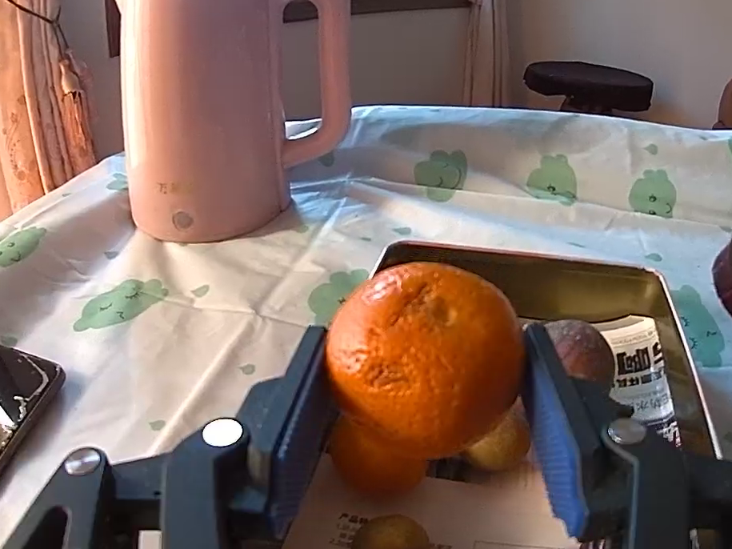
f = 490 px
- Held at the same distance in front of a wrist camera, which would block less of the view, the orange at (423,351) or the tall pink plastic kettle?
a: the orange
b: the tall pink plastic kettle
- a
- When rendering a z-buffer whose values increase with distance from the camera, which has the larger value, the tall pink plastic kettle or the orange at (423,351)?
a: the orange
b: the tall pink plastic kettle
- b
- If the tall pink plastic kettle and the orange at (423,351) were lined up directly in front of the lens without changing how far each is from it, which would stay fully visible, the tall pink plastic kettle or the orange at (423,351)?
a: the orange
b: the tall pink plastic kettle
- a
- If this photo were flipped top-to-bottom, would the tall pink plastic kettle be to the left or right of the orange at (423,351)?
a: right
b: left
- b
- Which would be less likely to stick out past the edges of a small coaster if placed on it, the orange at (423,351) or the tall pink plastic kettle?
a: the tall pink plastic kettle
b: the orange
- b
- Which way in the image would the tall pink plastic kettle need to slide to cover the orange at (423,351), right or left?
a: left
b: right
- b
